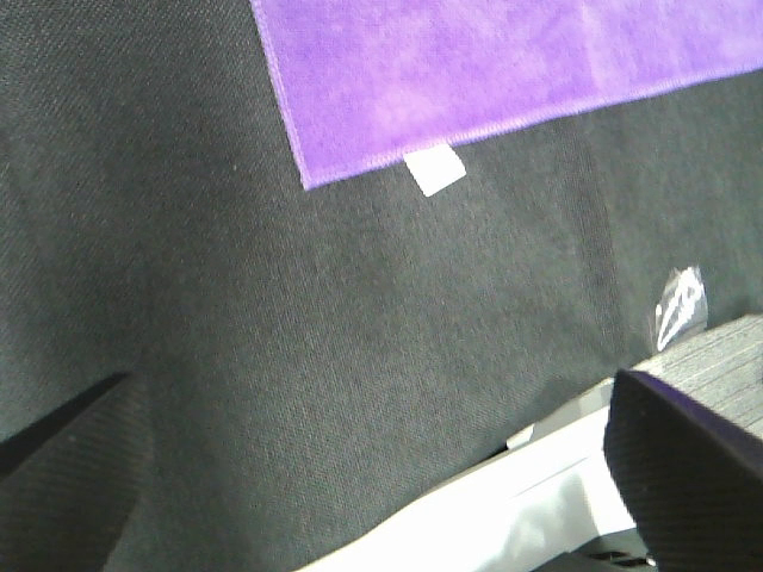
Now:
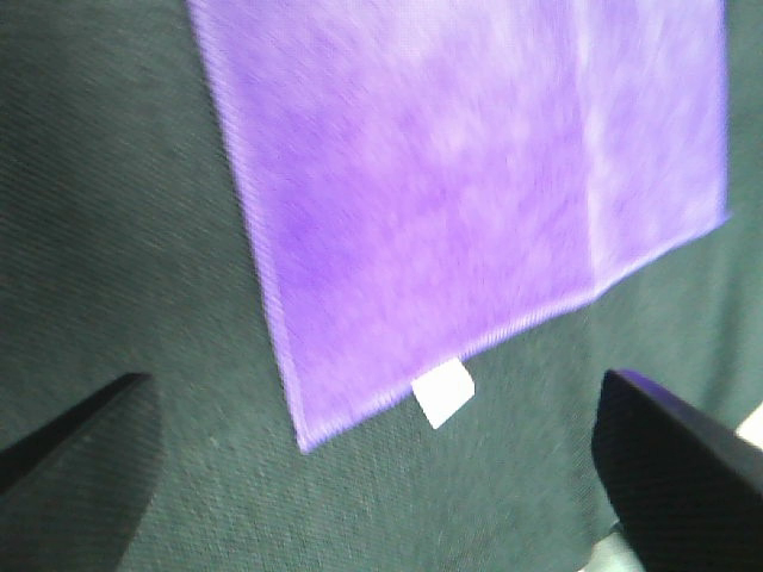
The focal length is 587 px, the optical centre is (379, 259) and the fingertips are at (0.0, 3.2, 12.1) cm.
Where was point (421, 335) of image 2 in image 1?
[410, 116]
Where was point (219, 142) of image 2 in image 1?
out of view
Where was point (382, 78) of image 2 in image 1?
out of view
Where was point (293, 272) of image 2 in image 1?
[288, 45]
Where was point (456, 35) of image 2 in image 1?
out of view
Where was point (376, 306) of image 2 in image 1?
[365, 85]
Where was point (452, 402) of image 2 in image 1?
[444, 178]
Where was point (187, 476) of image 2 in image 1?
[215, 188]
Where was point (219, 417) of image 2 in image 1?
[238, 149]
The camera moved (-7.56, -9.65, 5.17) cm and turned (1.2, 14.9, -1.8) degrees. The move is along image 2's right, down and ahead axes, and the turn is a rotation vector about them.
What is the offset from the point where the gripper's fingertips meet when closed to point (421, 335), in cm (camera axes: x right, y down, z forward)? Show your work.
In image 1: (410, 116)
Lens distortion: small
Without the rotation = (410, 116) rotated by (-1.2, -14.9, 1.8) degrees = (260, 125)
Disparity in y = 125 − 335 = -210 px
Pixels from centre = 125 − 259 = -134 px
Depth = (focal length × move down − pixels from centre × move ahead) ÷ disparity = (587 × (-9.65) − (-134) × 5.17) ÷ (-210) = (-5664.55 − (-692.78)) ÷ (-210) = -4971.77 ÷ (-210) = 23.7 cm
Right of the camera = (x − centre x) × depth ÷ focal length = (421 − 379) × 23.7 ÷ 587 = 1.7 cm
Down from the camera = (y − centre y) × depth ÷ focal length = (335 − 259) × 23.7 ÷ 587 = 3.1 cm
Offset = (right, down, depth) − fingertips = (1.7, 3.1, 23.7) − (0.0, 3.2, 12.1) = (1.7, -0.1, 11.6) cm
Between the fingers? no
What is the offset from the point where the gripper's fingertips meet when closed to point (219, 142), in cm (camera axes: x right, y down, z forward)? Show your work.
In image 1: out of view, so can't triangulate
Depth ≈ 17.3 cm
Right of the camera = (x − centre x) × depth ÷ focal length = (219 − 379) × 17.3 ÷ 587 = -4.7 cm
Down from the camera = (y − centre y) × depth ÷ focal length = (142 − 259) × 17.3 ÷ 587 = -3.4 cm
Offset = (right, down, depth) − fingertips = (-4.7, -3.4, 17.3) − (0.0, 3.2, 12.1) = (-4.7, -6.6, 5.2) cm
Between the fingers? no
